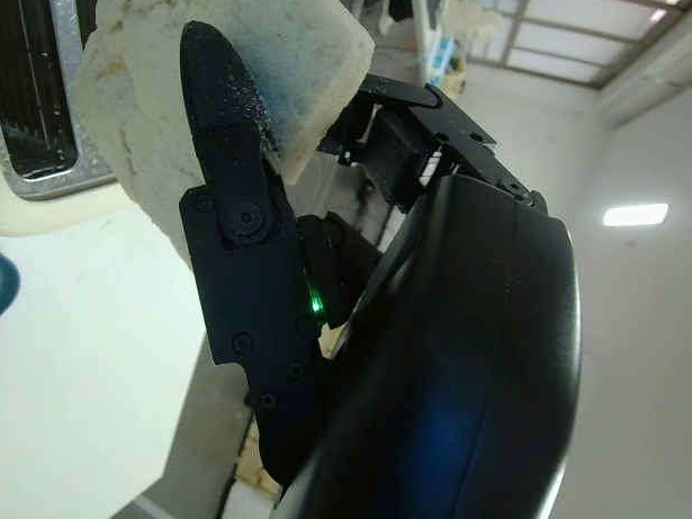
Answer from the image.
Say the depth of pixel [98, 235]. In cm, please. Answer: 39.3 cm.
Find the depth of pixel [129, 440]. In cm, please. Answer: 57.2 cm.
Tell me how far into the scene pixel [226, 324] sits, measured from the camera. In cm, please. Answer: 7.1 cm.
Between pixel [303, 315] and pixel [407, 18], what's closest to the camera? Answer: Pixel [303, 315].
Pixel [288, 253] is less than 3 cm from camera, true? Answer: No.
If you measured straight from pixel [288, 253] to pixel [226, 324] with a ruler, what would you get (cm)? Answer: 2.0 cm.
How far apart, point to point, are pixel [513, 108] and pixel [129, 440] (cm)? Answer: 483.0 cm.
